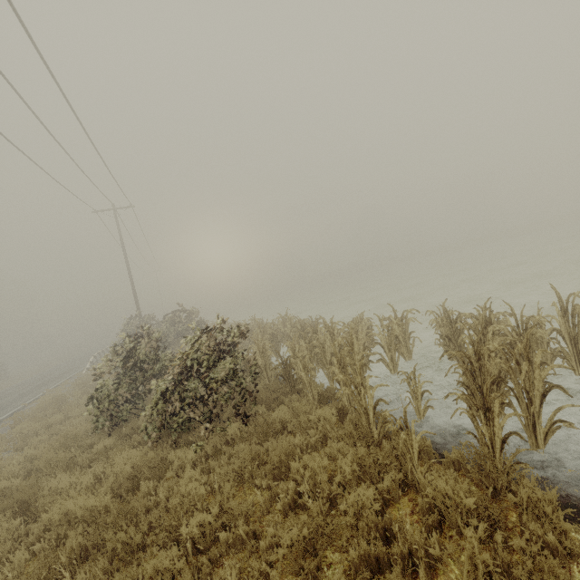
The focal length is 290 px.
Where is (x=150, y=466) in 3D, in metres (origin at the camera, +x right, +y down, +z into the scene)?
(-2.80, 3.55, 5.84)

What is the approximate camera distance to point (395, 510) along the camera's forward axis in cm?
389

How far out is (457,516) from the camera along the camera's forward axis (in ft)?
10.5

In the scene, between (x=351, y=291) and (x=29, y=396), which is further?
(x=351, y=291)

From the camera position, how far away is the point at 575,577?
2.36 m

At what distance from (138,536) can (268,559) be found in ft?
5.93

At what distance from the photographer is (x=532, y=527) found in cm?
293

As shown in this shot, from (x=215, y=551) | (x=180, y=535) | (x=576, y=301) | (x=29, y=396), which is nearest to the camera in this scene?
(x=215, y=551)

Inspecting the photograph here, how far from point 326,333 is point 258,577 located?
624 cm

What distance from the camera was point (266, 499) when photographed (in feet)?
14.6

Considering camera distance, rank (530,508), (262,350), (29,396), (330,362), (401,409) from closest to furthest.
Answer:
1. (530,508)
2. (401,409)
3. (330,362)
4. (262,350)
5. (29,396)

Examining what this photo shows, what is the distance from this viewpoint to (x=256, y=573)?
3.35 metres

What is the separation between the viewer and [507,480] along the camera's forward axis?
3.65 metres

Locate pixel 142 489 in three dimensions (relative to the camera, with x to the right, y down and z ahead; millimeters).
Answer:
(-2646, 3591, 5211)

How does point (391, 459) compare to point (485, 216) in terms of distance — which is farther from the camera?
point (485, 216)

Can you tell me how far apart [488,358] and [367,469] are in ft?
9.72

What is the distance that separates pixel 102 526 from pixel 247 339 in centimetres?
1130

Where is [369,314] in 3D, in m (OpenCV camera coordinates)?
(5.18, 1.57, 18.94)

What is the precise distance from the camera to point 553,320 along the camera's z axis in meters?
9.66

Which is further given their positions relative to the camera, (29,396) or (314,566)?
(29,396)

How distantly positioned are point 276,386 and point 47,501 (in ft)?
17.3

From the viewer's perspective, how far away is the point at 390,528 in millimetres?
3439
